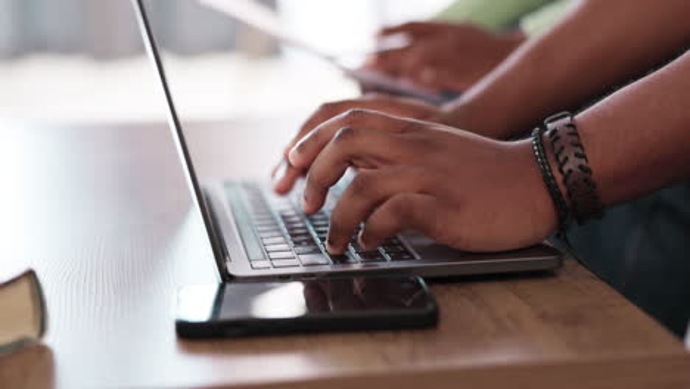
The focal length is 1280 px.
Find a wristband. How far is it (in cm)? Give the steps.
Location: (550, 179)
Edge pixels: (534, 128), (565, 230)
Apparent size = √((565 - 534)² + (230 - 128)²) = 107 px
True size ≈ 6.1 cm
Depth = focal length · true size / apparent size = 1280 · 6.1 / 107 = 73.0 cm
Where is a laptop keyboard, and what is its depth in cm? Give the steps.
Location: (302, 235)
Edge pixels: (246, 218), (416, 258)
Apparent size = √((416 - 246)² + (258 - 218)²) = 175 px
True size ≈ 10.9 cm
Depth = focal length · true size / apparent size = 1280 · 10.9 / 175 = 79.7 cm
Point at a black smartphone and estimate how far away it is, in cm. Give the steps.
Location: (305, 305)
Edge pixels: (179, 311), (435, 302)
Apparent size = √((435 - 179)² + (311 - 302)²) = 256 px
True size ≈ 13.2 cm
Depth = focal length · true size / apparent size = 1280 · 13.2 / 256 = 66.0 cm
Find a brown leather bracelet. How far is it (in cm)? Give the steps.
Location: (574, 167)
Edge pixels: (556, 115), (590, 217)
Apparent size = √((590 - 556)² + (217 - 115)²) = 108 px
True size ≈ 6.3 cm
Depth = focal length · true size / apparent size = 1280 · 6.3 / 108 = 74.7 cm
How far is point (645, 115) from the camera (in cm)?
75.3
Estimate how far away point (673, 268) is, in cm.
102.3
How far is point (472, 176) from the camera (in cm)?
72.8
